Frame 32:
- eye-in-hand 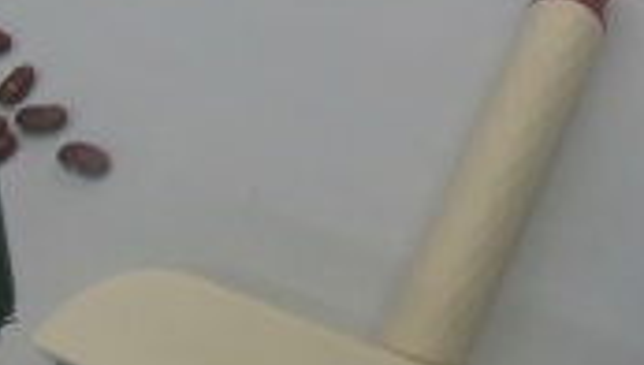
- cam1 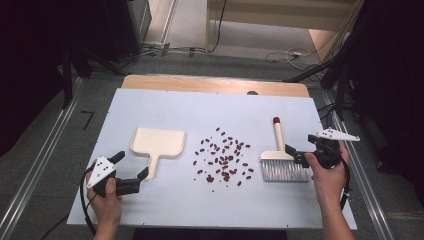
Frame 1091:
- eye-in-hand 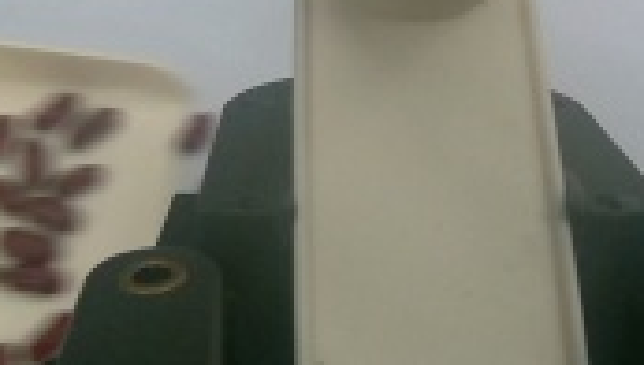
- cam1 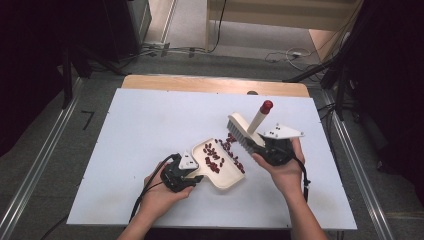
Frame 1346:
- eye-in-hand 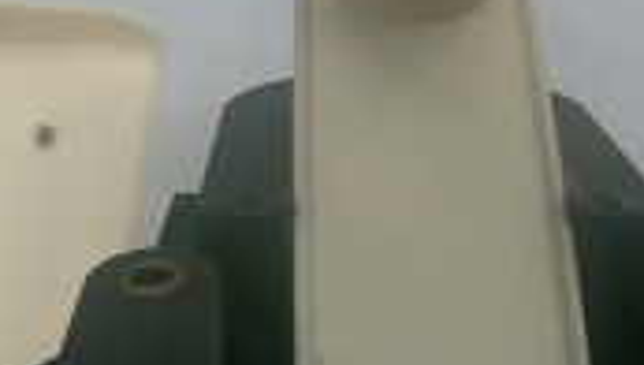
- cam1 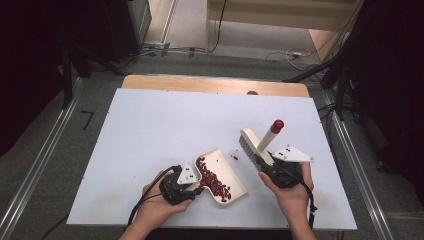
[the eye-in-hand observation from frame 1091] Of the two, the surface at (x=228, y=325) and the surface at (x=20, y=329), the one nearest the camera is the surface at (x=228, y=325).
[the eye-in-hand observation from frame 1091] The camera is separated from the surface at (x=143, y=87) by 265 mm.
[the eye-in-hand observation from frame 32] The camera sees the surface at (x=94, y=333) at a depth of 191 mm.
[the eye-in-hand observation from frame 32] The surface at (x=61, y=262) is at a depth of 222 mm.
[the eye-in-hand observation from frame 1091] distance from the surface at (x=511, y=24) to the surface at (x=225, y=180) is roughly 36 mm
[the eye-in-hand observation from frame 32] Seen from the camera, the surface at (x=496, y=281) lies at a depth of 201 mm.
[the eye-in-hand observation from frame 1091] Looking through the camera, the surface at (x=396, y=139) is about 84 mm away.
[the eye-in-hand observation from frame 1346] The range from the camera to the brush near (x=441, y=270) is 78 mm.
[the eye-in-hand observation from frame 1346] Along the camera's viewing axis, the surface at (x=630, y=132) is 232 mm out.
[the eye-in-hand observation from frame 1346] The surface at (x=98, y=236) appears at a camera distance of 208 mm.
